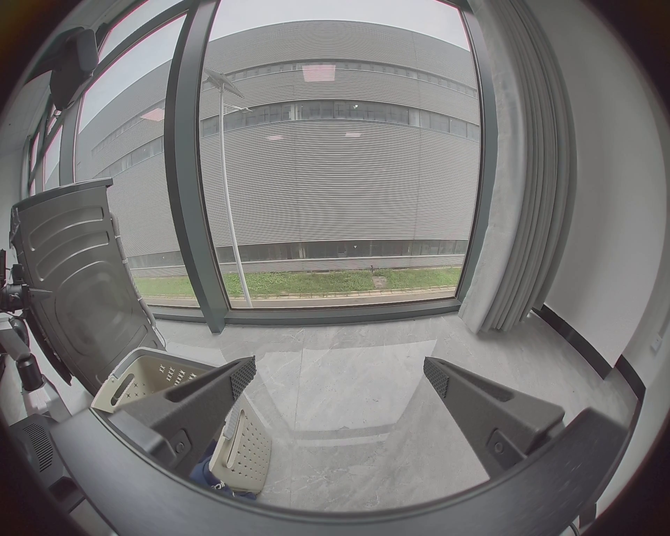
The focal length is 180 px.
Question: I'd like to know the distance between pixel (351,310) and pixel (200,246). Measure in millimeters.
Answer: The distance is about 845 millimeters.

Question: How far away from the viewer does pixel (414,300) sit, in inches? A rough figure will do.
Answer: I'd say 41 inches.

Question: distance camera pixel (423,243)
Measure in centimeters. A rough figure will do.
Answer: Somewhere near 91 centimeters.

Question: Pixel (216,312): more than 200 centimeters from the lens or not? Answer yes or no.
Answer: No.

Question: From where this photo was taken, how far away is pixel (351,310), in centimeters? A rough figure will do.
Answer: Looks like 100 centimeters.

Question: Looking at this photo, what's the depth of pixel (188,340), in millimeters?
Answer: About 790 millimeters from the camera.

